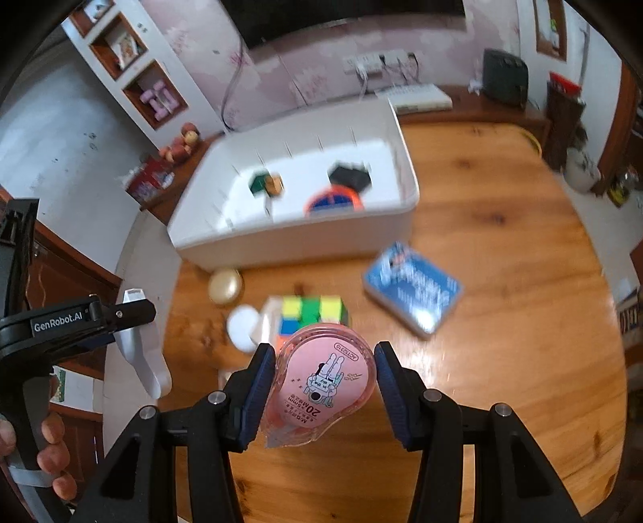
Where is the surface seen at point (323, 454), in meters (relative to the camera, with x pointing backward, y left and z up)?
(-0.199, 0.002, -0.163)

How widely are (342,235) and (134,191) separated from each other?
4.045 ft

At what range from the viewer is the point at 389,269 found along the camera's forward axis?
0.226 meters

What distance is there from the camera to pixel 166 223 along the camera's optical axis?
1156 mm

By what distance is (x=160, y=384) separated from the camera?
0.137 metres

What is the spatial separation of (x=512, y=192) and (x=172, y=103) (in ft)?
4.995

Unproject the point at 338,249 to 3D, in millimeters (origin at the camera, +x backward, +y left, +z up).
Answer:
(-264, -14, 38)

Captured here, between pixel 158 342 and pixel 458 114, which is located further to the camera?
pixel 458 114

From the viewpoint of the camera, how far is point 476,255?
23.8 centimetres

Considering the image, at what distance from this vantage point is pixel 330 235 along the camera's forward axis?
9.45 inches

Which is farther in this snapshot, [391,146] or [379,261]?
[391,146]

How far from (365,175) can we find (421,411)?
0.296 m

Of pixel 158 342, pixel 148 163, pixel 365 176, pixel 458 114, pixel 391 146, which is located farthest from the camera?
pixel 148 163

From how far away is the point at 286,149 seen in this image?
0.384m

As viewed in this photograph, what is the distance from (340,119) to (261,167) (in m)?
0.172

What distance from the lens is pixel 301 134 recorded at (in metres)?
0.358

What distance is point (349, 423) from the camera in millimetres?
207

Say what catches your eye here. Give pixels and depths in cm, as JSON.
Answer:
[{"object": "gold oval case", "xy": [225, 285], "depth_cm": 30.0}, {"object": "pink correction-tape dispenser", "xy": [324, 382], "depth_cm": 10.8}, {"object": "large white bin", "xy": [289, 241], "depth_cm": 25.2}, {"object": "colour cube", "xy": [312, 314], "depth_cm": 20.7}, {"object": "white oval case", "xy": [242, 322], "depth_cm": 26.1}, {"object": "blue-labelled card box", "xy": [414, 288], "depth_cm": 21.1}]
